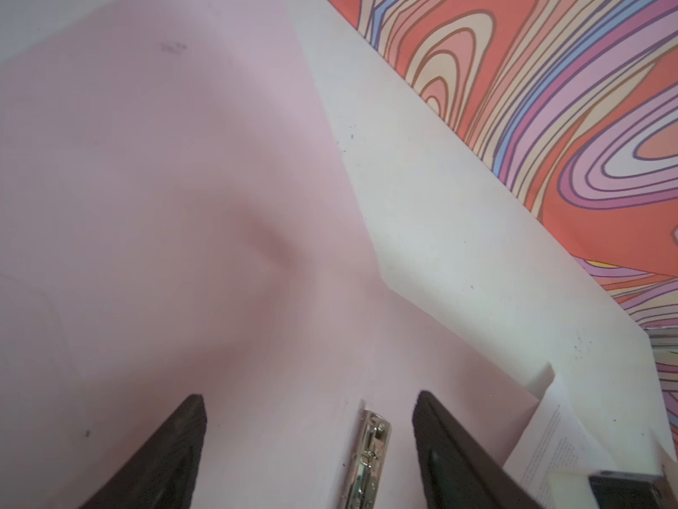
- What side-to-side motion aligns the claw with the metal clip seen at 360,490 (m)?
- Right 0.041 m
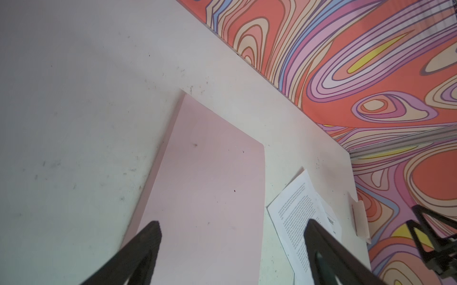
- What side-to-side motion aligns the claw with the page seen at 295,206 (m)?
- Right 0.181 m
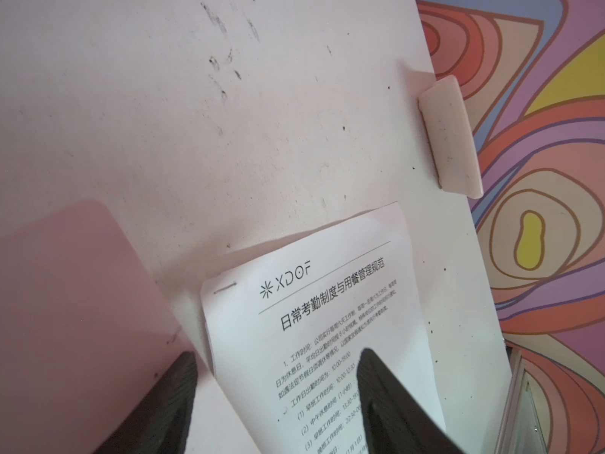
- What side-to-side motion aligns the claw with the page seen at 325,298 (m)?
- Right 0.039 m
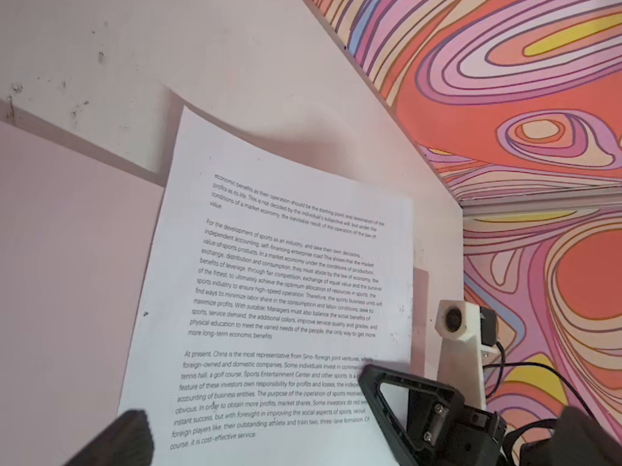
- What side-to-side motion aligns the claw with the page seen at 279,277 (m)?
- Left 0.045 m
